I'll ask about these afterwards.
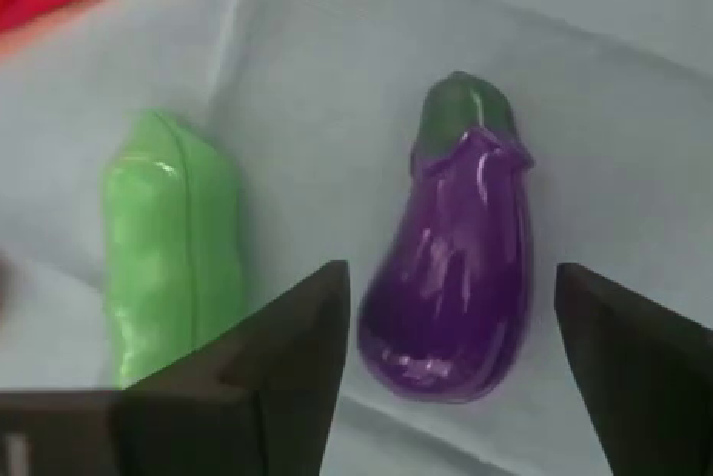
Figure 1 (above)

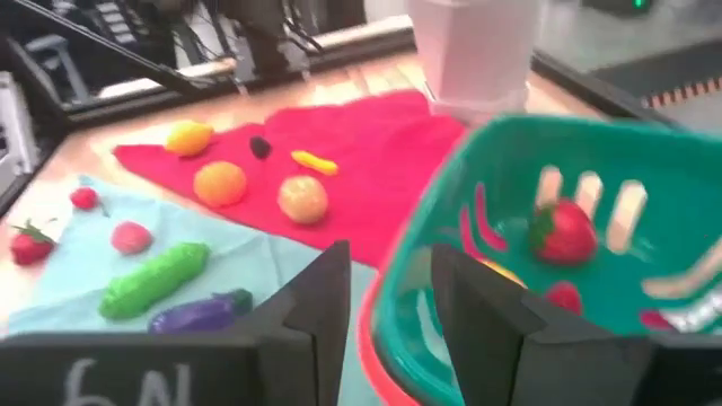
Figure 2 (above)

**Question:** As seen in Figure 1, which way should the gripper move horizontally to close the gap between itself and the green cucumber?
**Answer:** left

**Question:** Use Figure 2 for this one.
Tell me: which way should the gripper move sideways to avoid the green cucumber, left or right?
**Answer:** right

